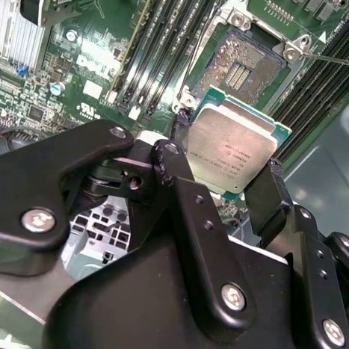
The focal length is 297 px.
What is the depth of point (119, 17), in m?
0.208
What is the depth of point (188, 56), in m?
0.221
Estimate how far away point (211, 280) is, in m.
0.063
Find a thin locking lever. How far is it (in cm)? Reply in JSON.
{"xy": [337, 60], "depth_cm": 17.7}
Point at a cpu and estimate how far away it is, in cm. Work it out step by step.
Location: (231, 144)
Opposite edges: (190, 124), (263, 166)
Size in the image = √((263 - 190)² + (166 - 124)²) = 84 px
Real size ≈ 4.3 cm
Distance from the camera = focal length × real size / size in the image = 297 × 4.3 / 84 = 15.2 cm
